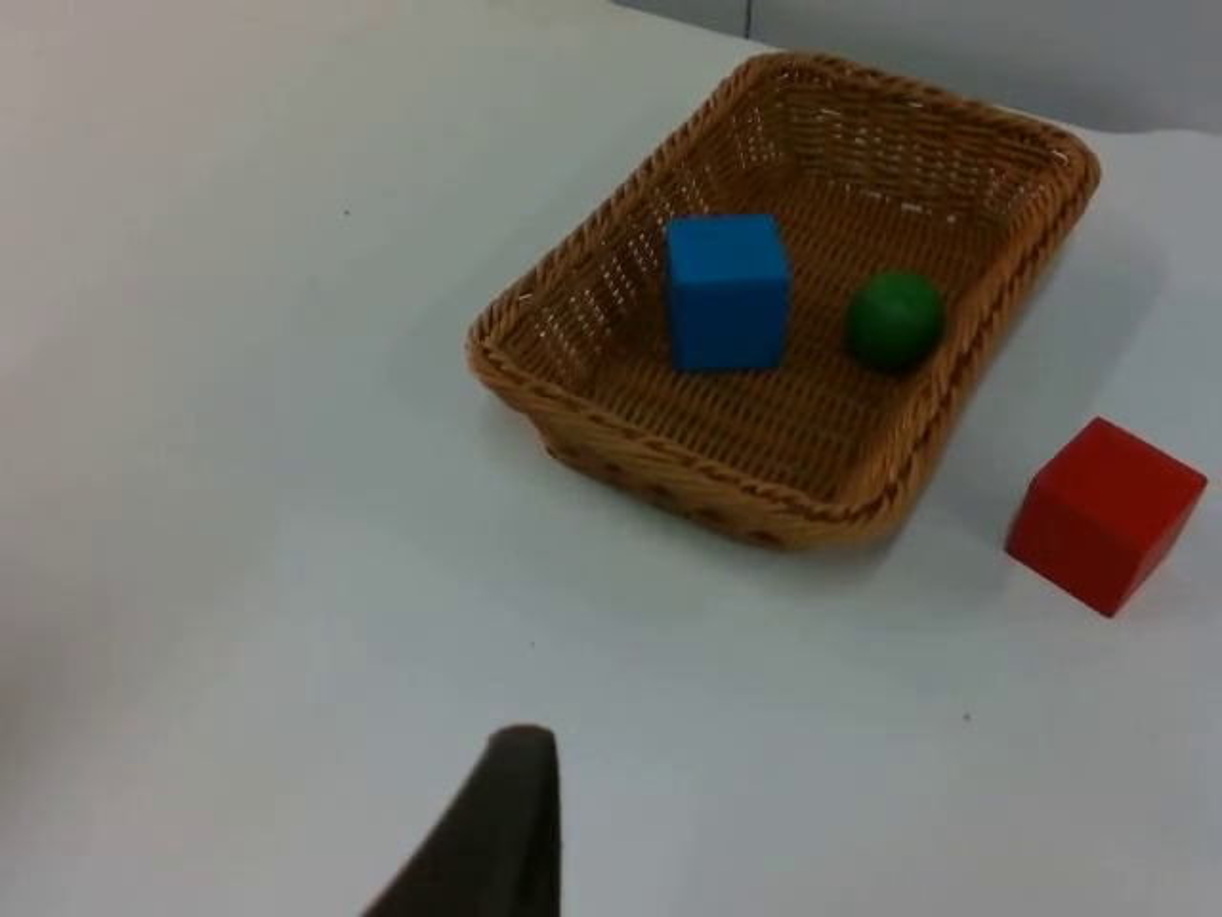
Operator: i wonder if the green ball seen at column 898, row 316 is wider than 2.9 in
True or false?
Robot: False.
